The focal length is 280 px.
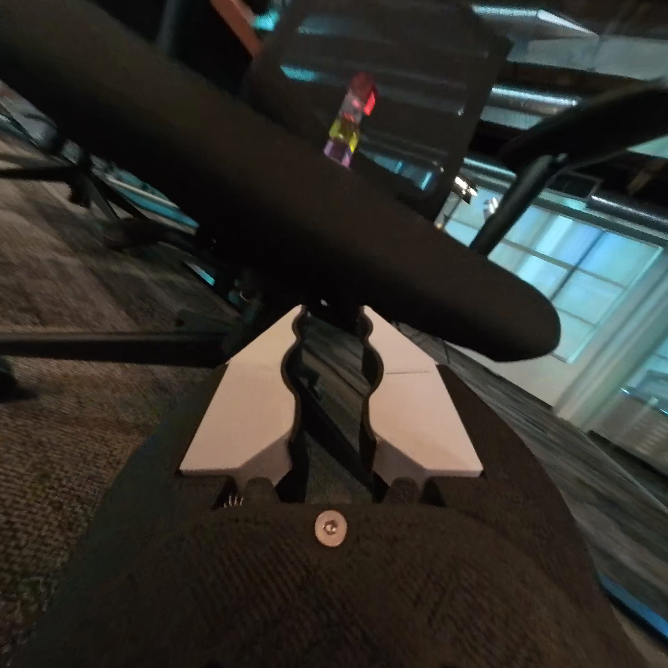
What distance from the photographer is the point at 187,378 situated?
643 mm

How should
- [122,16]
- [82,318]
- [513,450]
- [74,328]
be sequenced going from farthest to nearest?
[82,318], [74,328], [122,16], [513,450]

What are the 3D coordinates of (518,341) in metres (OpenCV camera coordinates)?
(0.137, 0.006, 0.208)

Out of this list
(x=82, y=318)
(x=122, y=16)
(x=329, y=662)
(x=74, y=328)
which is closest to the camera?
(x=329, y=662)

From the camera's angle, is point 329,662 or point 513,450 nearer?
point 329,662

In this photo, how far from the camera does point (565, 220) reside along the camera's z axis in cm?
456.7

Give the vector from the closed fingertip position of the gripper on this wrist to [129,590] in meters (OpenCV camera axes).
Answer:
(-0.031, 0.053, -0.110)

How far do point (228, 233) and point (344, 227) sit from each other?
76mm

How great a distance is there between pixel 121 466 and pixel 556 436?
10.530 feet

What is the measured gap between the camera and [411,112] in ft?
1.927

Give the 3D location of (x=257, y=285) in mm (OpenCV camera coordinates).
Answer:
(-94, -60, 344)

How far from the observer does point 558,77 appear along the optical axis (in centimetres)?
277.1

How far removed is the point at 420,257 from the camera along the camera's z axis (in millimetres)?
179

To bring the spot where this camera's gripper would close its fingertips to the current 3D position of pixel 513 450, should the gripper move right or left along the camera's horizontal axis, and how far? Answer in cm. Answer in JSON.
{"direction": "right", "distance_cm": 4.3}

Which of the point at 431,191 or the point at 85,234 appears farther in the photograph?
the point at 85,234

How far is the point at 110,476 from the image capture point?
38.0cm

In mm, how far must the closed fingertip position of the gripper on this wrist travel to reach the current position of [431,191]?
585

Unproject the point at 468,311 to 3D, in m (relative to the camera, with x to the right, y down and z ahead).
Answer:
(0.092, -0.015, 0.191)

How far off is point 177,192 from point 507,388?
15.440 ft

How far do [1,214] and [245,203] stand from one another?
1.322m

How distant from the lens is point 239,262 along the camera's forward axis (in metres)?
0.333

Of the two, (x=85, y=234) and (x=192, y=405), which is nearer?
(x=192, y=405)

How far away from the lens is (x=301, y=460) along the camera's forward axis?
588 mm

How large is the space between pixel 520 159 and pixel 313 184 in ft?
1.534

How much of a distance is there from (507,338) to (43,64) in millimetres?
310

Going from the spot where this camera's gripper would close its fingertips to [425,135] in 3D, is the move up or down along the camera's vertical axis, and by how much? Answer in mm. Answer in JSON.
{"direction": "up", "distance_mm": 409}

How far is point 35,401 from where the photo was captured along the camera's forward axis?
0.419 metres
